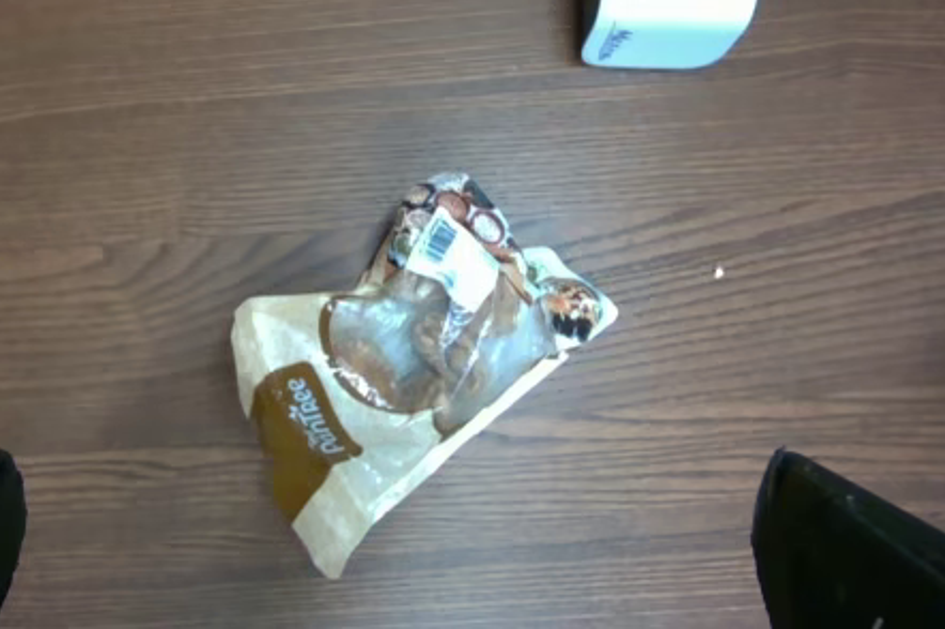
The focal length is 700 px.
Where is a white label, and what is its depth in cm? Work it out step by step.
Location: (450, 257)
Endpoints: (421, 236), (492, 286)
Size in pixels = √((492 − 421)² + (286 − 236)²) = 87 px
Actual size ≈ 4.7 cm
Distance from the camera = focal length × actual size ÷ size in pixels = 700 × 4.7 ÷ 87 = 37.8 cm
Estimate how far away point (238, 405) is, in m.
0.414
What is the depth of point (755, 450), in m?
0.412
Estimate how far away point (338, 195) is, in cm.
43.3
